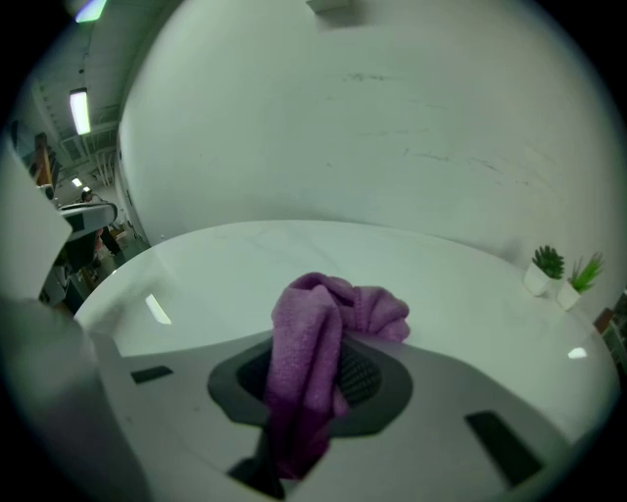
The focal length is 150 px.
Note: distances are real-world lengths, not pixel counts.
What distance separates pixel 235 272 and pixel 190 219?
0.756 metres

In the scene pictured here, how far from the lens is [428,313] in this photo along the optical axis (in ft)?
0.434

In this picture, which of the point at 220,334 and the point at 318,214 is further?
the point at 318,214

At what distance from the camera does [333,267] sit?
0.208 metres

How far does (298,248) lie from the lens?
25.3 cm

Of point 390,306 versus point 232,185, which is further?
point 232,185

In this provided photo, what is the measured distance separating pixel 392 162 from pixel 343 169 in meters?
0.103

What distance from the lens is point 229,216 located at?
0.510m

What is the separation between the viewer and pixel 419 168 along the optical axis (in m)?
0.231

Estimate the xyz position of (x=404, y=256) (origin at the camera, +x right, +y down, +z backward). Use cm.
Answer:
(14.8, 0.4, -22.3)

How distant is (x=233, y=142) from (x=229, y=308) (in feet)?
1.544

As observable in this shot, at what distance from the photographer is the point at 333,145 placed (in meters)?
0.274

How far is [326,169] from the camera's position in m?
0.306

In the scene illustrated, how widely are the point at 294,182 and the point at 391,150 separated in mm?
234

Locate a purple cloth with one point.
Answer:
(324, 344)

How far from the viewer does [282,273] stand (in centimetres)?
20.0

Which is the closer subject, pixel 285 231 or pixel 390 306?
pixel 390 306

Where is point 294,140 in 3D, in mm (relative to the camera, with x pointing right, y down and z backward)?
(-48, -268, -296)
